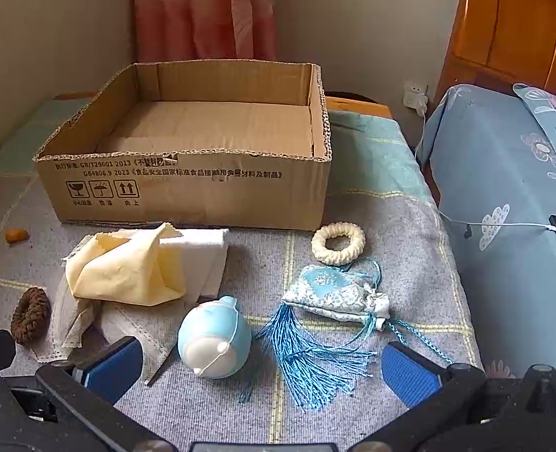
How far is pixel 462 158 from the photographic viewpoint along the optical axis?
0.927 m

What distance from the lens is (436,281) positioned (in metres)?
0.293

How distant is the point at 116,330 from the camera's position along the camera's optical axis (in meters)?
0.232

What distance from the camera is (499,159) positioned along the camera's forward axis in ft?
2.420

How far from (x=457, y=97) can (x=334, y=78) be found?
460 millimetres

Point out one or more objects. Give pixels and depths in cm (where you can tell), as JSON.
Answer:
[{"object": "brown hair scrunchie", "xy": [30, 316], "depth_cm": 21.5}, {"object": "cream cloth", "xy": [141, 271], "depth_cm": 21.6}, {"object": "empty cardboard box", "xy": [196, 148]}, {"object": "blue tasselled pouch", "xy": [336, 293], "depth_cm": 25.4}, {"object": "pale blue plush toy", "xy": [214, 338], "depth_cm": 20.2}, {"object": "cream scrunchie", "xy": [339, 243], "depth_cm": 32.3}]

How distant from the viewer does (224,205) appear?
30.2 cm

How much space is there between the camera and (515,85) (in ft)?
3.229

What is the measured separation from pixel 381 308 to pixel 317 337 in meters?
0.050

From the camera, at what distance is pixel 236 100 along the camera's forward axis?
0.487m

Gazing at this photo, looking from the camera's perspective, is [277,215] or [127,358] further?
[277,215]

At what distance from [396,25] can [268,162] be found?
3.748 ft

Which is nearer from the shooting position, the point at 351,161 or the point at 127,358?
the point at 127,358

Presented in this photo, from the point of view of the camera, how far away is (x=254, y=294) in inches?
11.02

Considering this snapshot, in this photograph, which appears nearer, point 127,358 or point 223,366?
point 127,358

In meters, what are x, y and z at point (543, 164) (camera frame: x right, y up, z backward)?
(0.640, 0.163, -0.725)

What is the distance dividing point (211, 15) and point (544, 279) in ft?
2.966

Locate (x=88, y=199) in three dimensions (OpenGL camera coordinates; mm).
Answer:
(-166, 26, -298)
